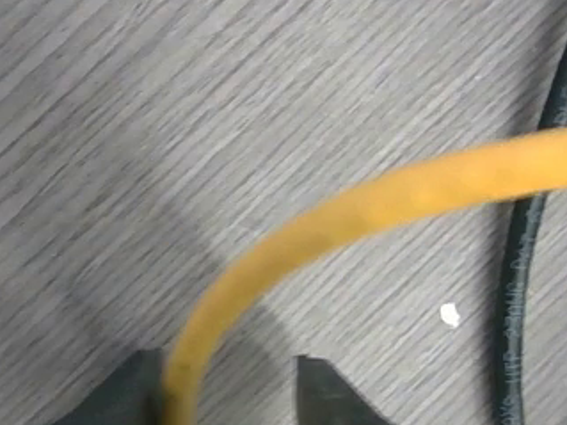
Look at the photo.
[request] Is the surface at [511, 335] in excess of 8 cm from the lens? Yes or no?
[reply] Yes
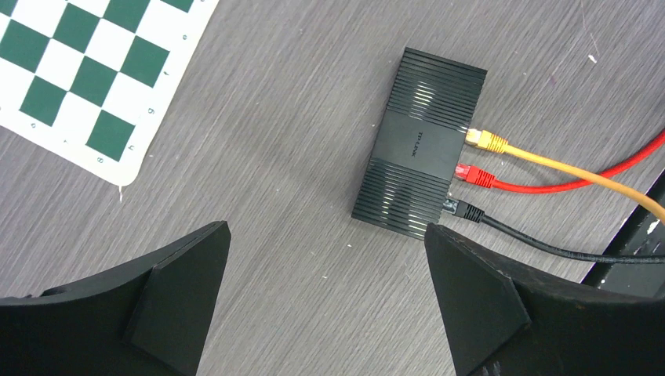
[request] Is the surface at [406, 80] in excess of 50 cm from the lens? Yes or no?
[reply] No
